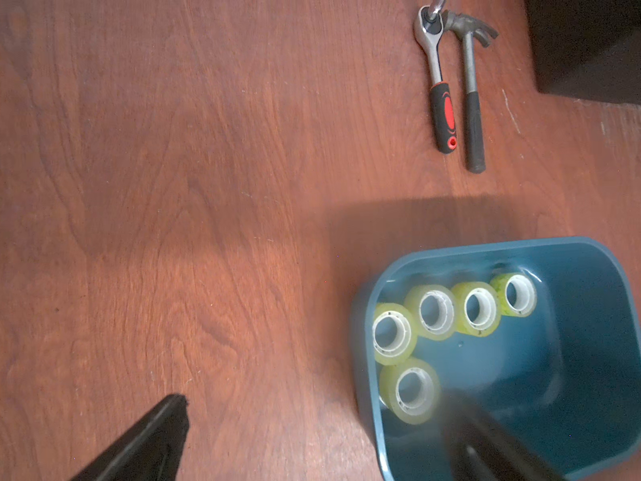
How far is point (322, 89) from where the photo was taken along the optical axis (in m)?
0.269

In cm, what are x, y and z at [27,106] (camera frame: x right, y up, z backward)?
(-22.8, 9.8, -20.8)

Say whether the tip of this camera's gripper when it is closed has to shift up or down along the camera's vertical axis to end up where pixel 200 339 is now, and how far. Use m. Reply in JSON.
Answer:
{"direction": "down", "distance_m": 0.022}

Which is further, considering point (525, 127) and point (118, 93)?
point (525, 127)

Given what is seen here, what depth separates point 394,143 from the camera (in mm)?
278

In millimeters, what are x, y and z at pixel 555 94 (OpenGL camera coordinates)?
(282, 163, -330)

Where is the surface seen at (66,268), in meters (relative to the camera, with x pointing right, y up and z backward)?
(-0.192, -0.020, -0.199)

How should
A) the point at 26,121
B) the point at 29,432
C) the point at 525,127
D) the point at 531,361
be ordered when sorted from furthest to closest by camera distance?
the point at 525,127
the point at 531,361
the point at 26,121
the point at 29,432

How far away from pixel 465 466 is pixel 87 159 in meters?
0.293

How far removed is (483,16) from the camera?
32.8 cm

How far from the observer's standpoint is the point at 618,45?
252 millimetres

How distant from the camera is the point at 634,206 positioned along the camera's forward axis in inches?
13.51

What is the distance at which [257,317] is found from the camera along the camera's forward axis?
226 mm

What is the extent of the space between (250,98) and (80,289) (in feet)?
0.662

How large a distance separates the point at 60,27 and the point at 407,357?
38.9 centimetres

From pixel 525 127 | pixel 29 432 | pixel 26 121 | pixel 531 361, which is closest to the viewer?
pixel 29 432

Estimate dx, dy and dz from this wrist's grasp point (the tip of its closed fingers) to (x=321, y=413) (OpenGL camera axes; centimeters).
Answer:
(0.2, -8.5, -13.3)

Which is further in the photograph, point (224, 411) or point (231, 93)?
point (231, 93)

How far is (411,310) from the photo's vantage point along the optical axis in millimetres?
247

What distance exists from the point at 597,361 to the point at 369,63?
345 mm

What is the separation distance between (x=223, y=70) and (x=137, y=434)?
0.879 ft

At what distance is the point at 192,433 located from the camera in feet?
0.668

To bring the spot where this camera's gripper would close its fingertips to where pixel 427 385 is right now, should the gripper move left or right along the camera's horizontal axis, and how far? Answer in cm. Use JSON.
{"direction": "right", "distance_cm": 9.6}

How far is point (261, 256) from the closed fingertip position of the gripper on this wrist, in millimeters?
153

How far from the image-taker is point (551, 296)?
28.5cm

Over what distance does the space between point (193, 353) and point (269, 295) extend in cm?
7.2
